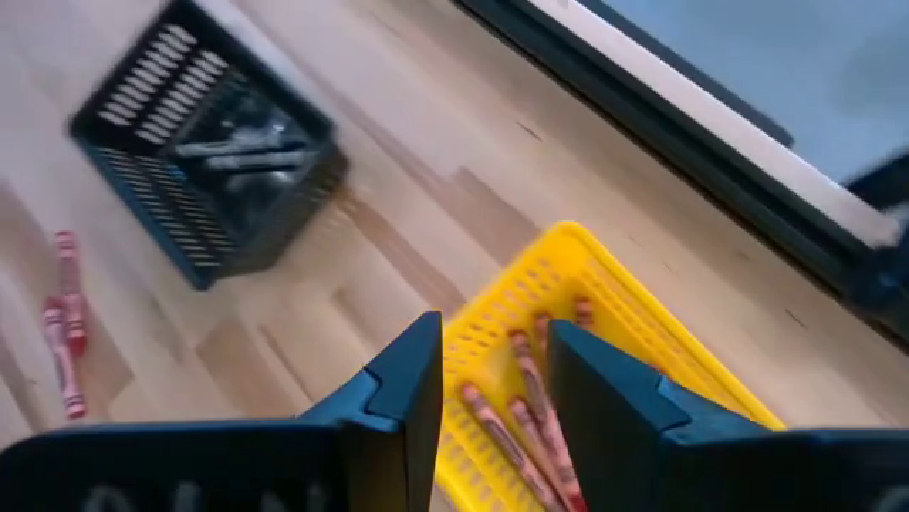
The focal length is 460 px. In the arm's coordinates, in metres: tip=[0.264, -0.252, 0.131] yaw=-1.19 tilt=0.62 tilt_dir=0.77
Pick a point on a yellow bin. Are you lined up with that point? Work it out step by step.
Yellow bin: pixel (565, 268)
Where the gripper would land if it went straight down: (555, 346)
Offset right in the image ≈ 0.008 m
Offset up in the image ≈ 0.037 m
Image right, in the arm's axes = (cos(yaw), sin(yaw)) = (cos(-1.19), sin(-1.19)) = (0.372, -0.928)
Image up, in the arm's axes = (-sin(yaw), cos(yaw)) = (0.928, 0.372)
Move = offset right * image right + offset up * image up = 0.008 * (0.372, -0.928) + 0.037 * (0.928, 0.372) = (0.037, 0.006) m
Goal = tip + move = (0.264, -0.252) + (0.037, 0.006) = (0.301, -0.246) m
Length of the move = sqrt(0.037^2 + 0.006^2) = 0.037 m
Lined up (within 0.02 m)? 0.037 >= 0.02, so no
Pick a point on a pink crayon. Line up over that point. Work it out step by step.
Pink crayon: pixel (74, 400)
Where the gripper would land if it went straight down: (555, 346)
Offset right in the image ≈ -0.320 m
Offset up in the image ≈ -0.036 m
Image right, in the arm's axes = (cos(yaw), sin(yaw)) = (cos(-1.19), sin(-1.19)) = (0.372, -0.928)
Image up, in the arm's axes = (-sin(yaw), cos(yaw)) = (0.928, 0.372)
Move = offset right * image right + offset up * image up = -0.320 * (0.372, -0.928) + (-0.036) * (0.928, 0.372) = (-0.152, 0.284) m
Goal = tip + move = (0.264, -0.252) + (-0.152, 0.284) = (0.112, 0.032) m
Length of the move = sqrt((-0.152)^2 + 0.284^2) = 0.322 m
Lined up before moving (within 0.02 m)? 0.322 >= 0.02, so no
